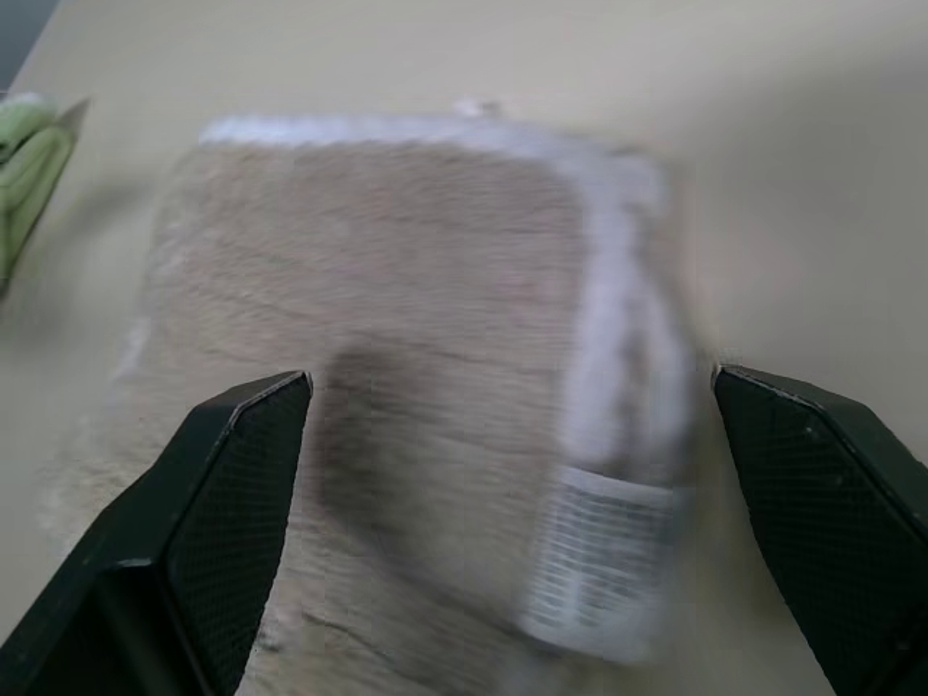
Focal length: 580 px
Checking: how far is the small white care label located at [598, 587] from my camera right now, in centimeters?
approximately 8.8 cm
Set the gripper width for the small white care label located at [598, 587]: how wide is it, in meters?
approximately 0.019 m
